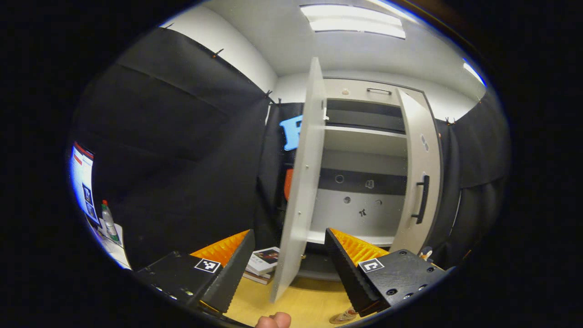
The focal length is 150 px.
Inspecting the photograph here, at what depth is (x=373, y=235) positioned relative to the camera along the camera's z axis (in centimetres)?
46.9

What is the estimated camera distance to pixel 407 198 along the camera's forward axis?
31.0cm

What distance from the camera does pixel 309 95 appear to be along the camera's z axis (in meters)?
0.260

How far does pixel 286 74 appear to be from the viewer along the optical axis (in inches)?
81.21

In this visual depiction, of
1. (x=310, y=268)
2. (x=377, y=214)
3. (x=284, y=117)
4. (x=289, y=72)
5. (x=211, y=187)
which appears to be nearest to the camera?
(x=310, y=268)

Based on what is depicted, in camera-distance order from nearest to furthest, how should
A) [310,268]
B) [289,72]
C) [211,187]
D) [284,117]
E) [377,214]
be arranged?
[310,268] → [377,214] → [211,187] → [284,117] → [289,72]

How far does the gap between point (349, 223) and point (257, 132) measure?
3.117 ft

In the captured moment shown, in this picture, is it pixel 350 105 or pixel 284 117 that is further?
pixel 284 117

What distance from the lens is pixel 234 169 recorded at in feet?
2.945

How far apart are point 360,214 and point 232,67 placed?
132.7 cm

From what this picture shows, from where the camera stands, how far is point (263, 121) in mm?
1147

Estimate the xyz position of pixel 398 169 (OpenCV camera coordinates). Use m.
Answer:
(0.543, 0.017, 0.597)

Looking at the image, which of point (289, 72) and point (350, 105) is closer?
point (350, 105)

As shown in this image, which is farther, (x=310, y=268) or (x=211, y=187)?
(x=211, y=187)

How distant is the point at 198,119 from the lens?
0.646m

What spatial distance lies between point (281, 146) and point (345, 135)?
0.681 m

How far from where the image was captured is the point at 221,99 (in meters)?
0.756

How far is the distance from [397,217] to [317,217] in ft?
1.404

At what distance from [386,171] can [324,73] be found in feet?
6.755

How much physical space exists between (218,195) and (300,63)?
2.340 meters

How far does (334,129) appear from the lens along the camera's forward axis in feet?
1.577

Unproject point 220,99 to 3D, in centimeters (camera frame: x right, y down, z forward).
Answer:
(-44.6, -48.1, 75.1)

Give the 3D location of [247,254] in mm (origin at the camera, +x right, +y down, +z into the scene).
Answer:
(-43, 96, 112)
